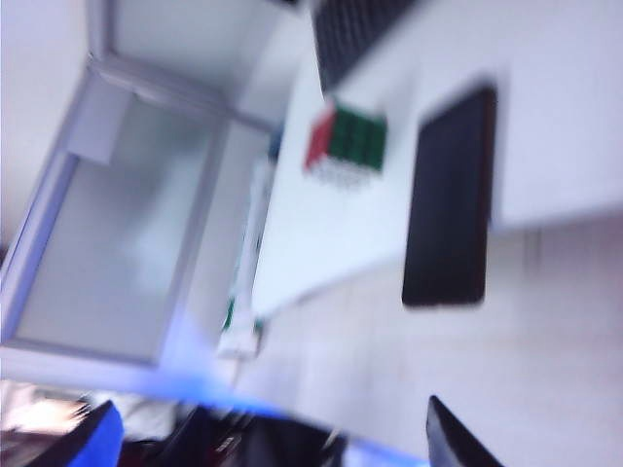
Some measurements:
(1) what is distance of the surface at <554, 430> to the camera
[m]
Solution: 0.254 metres.
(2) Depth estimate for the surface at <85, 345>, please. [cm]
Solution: 79.8 centimetres.
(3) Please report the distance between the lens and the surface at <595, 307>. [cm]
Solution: 25.1 centimetres.
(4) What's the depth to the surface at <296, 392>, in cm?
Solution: 59.5 centimetres.
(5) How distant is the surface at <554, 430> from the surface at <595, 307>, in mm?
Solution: 74 millimetres.
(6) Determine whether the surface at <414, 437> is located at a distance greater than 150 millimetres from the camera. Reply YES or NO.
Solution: YES.
